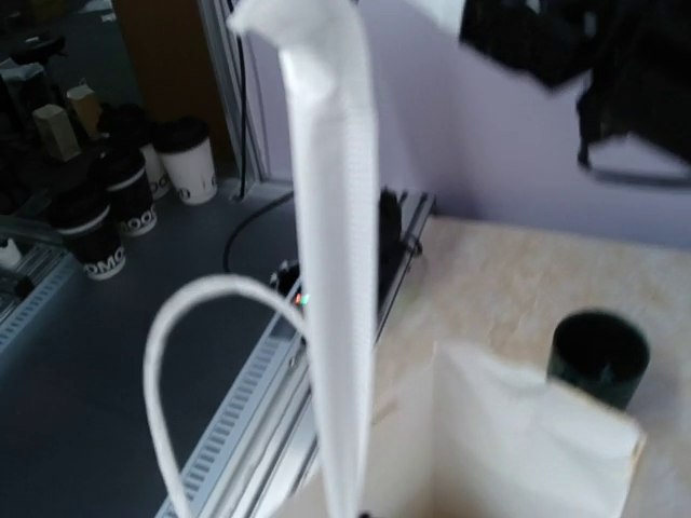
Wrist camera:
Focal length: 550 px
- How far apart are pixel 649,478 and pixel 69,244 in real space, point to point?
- 732 mm
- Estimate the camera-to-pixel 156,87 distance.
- 1374 mm
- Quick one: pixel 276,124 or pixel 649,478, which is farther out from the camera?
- Pixel 276,124
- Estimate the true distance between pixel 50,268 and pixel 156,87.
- 759 mm
